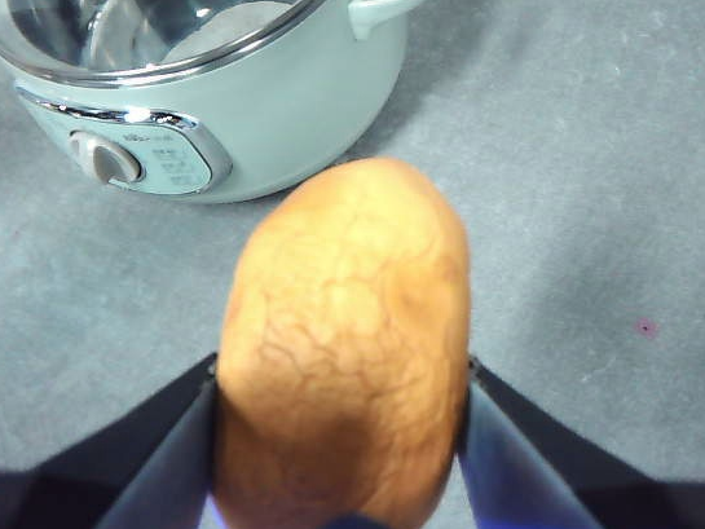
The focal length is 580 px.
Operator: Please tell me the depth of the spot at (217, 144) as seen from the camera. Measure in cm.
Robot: Approximately 31.5 cm.
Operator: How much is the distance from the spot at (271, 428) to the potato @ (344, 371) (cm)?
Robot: Approximately 1.6 cm.
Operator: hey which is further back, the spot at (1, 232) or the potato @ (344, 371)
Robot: The spot at (1, 232).
